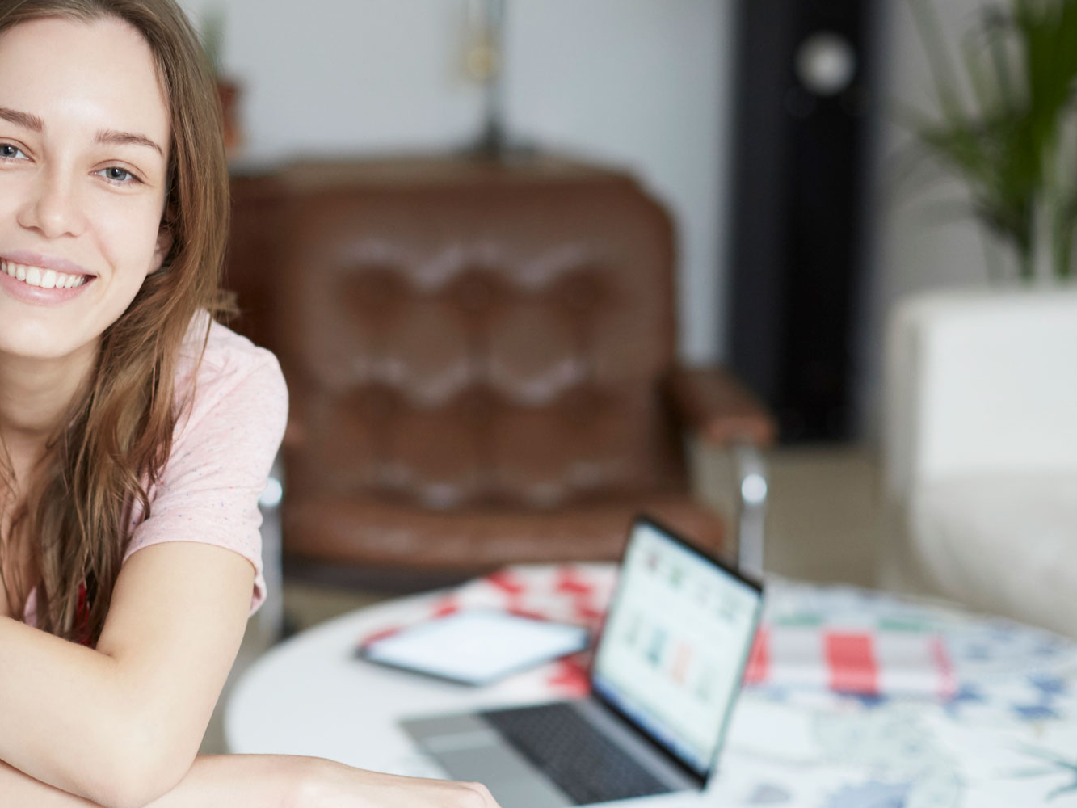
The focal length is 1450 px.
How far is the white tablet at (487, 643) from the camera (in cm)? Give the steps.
Opposite edges: (364, 647), (585, 647)
Actual size ≈ 22.6 cm
Size in pixels = 585 - 364 = 221 px
Depth = focal length · actual size / size in pixels = 1450 · 22.6 / 221 = 148.3 cm
